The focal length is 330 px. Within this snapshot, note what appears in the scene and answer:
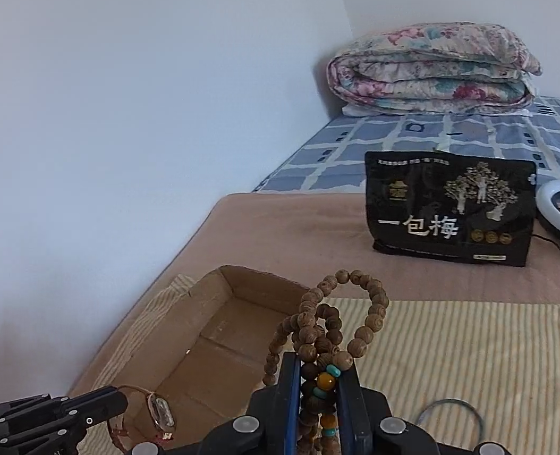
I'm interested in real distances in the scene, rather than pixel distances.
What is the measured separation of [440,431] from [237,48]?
2.940 ft

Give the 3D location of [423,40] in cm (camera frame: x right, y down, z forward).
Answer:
(43.8, -63.1, 86.9)

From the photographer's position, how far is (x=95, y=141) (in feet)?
1.62

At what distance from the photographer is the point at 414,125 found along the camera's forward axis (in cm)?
94.1

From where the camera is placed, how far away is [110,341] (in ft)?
1.60

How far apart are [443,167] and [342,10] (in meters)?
1.34

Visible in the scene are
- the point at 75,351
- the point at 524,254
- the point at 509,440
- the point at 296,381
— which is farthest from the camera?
the point at 75,351

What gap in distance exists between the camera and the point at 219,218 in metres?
0.70

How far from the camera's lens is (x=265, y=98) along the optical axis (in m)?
0.89

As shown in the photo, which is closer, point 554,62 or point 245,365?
point 245,365

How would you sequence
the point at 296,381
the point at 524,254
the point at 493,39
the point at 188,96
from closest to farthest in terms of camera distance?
1. the point at 296,381
2. the point at 524,254
3. the point at 188,96
4. the point at 493,39

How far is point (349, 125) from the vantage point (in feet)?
3.60

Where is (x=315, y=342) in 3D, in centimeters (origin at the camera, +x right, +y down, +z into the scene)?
(1.3, 4.2, 11.5)

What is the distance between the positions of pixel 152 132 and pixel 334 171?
17.07 inches

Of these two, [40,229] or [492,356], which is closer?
[492,356]

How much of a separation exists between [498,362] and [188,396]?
36.3cm

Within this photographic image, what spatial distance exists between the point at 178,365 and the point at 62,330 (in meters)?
0.24

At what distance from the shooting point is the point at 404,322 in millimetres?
357

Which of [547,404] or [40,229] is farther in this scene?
[40,229]

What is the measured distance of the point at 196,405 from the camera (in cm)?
33.7

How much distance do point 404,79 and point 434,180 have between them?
0.79m

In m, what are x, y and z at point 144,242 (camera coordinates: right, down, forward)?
(-0.263, 0.022, 0.597)

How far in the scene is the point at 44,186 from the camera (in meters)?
0.42
